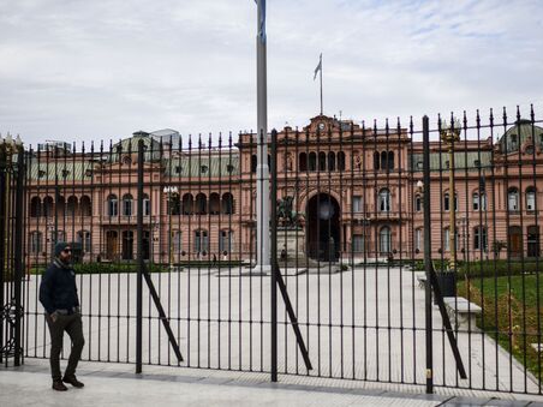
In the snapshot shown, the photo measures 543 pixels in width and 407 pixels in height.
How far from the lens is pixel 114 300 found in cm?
1906

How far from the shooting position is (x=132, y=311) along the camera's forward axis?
54.7 ft

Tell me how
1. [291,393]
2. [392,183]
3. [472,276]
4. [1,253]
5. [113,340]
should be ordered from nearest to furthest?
[291,393]
[1,253]
[113,340]
[472,276]
[392,183]

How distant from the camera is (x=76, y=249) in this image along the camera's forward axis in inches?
366

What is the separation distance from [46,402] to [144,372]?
71.5 inches

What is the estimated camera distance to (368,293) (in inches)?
831

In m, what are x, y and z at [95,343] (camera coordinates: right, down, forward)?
(-3.12, 2.49, 11.42)

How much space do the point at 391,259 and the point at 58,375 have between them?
14.6ft

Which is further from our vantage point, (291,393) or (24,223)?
(24,223)

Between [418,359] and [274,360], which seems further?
[418,359]

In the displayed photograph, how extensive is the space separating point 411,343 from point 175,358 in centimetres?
417

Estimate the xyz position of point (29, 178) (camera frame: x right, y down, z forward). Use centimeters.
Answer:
(-374, -39, 996)

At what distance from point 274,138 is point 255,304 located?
432 inches

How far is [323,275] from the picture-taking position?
3218cm

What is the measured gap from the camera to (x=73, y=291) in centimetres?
767

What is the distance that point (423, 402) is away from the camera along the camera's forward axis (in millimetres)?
6758

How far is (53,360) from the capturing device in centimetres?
753

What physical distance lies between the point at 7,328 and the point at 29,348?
198 centimetres

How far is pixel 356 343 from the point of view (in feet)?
36.5

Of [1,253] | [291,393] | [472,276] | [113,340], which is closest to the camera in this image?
[291,393]

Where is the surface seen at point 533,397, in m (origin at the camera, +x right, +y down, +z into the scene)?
(2.88, 2.14, 6.99)

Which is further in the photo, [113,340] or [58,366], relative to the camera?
[113,340]

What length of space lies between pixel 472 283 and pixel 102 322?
1402 cm
